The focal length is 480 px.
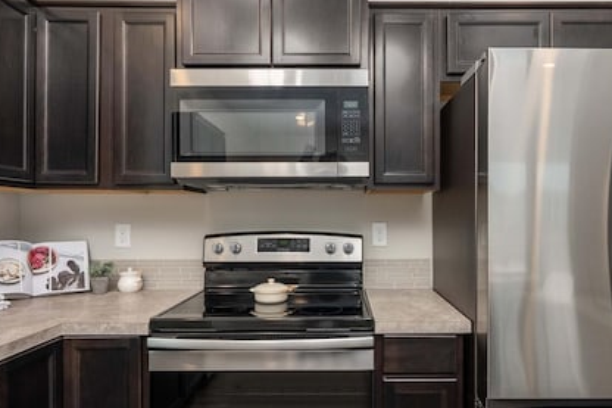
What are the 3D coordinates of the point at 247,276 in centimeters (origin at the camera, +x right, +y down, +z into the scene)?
(-28, 35, 235)

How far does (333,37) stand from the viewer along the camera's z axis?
78.8 inches

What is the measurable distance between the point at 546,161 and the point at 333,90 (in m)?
0.87

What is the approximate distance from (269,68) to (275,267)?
916 mm

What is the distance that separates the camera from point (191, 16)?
2.04m

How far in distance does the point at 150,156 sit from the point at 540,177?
5.17 ft

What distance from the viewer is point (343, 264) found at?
230 cm

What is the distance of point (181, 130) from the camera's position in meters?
1.97

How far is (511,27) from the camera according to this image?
6.69ft

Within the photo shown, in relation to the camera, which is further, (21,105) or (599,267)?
(21,105)

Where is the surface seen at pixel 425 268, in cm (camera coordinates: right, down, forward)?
(61, 33, 238)

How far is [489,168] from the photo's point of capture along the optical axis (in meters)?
1.43

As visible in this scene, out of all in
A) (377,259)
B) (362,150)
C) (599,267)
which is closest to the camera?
(599,267)

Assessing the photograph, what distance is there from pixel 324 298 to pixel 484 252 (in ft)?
2.97

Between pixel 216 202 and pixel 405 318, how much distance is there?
1209 mm

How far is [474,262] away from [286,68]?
42.5 inches

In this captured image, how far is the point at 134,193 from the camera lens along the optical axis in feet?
7.89

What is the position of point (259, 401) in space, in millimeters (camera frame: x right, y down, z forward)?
(-163, 708, 1698)

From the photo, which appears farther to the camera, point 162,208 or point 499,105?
point 162,208

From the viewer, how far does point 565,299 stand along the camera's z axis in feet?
4.56

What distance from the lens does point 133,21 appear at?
85.1 inches

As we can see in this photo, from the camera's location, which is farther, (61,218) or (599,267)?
(61,218)

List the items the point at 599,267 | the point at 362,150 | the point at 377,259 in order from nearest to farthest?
the point at 599,267 < the point at 362,150 < the point at 377,259
